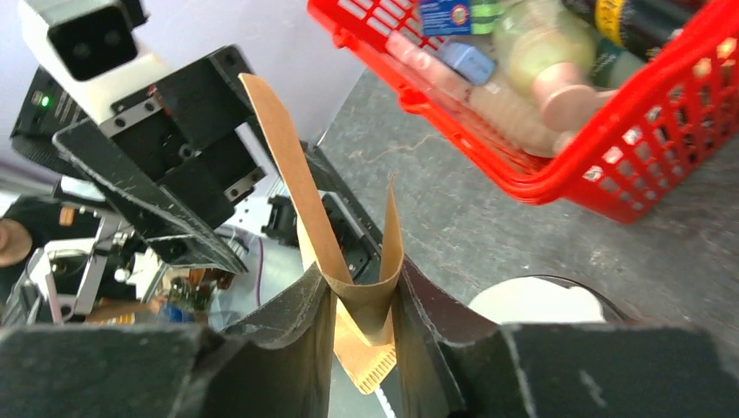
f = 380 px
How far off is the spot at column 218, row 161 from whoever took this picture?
roughly 267 mm

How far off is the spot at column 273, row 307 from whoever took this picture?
roughly 87 mm

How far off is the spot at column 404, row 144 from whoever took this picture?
roughly 643 mm

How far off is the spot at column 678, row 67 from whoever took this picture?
roughly 172 mm

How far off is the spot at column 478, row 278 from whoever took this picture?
roughly 477 mm

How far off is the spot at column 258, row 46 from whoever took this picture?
roughly 725 mm

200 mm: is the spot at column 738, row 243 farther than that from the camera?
yep

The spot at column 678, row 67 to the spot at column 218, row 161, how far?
roughly 269 mm

